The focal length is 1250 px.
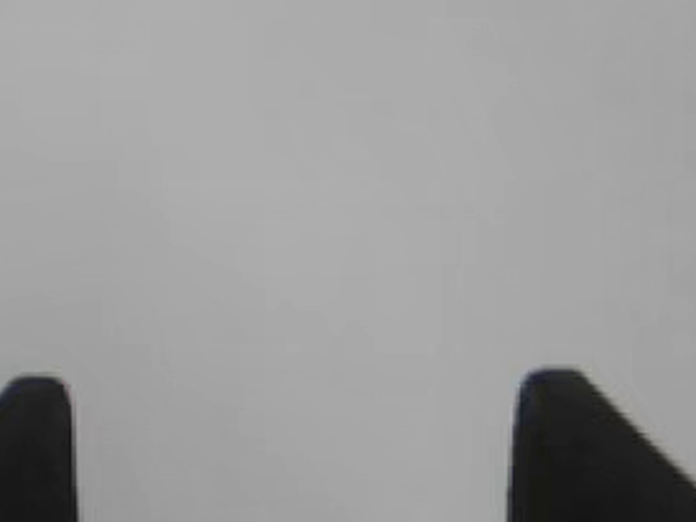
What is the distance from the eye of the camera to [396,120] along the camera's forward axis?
51.1 cm

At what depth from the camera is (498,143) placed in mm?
505

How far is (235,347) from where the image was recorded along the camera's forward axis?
17.33 inches

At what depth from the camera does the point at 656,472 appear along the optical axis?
0.334ft

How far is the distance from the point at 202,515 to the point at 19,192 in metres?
0.154

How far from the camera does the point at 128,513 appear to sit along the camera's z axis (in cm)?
40.1

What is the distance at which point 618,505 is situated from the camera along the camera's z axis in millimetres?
96

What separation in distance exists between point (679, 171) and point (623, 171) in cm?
2.2

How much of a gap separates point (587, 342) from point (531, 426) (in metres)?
0.340

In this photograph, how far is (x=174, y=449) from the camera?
1.363 ft

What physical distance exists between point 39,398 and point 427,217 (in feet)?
1.222

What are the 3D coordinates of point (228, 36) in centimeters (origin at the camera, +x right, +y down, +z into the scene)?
(-5.2, -9.8, 54.0)

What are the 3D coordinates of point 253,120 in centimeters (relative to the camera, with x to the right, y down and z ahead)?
(-3.8, -5.7, 50.8)

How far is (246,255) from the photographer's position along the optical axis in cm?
46.5

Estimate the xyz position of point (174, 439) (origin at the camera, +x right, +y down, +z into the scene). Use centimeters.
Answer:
(-5.7, 5.8, 41.7)

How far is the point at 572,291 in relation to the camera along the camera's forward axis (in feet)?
1.512

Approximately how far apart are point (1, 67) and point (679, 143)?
282 millimetres
